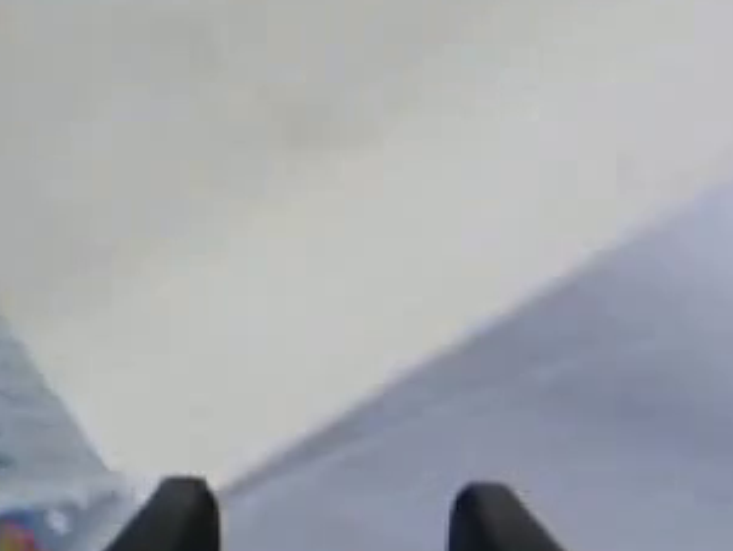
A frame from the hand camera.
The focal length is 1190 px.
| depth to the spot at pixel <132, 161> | 29 centimeters |
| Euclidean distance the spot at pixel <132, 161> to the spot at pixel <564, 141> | 18 centimeters |
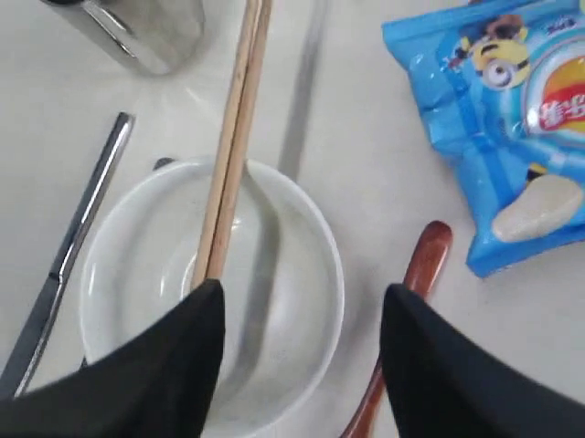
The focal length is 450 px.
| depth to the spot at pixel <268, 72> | 28 centimeters |
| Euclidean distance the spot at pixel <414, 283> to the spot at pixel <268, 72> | 15 centimeters |
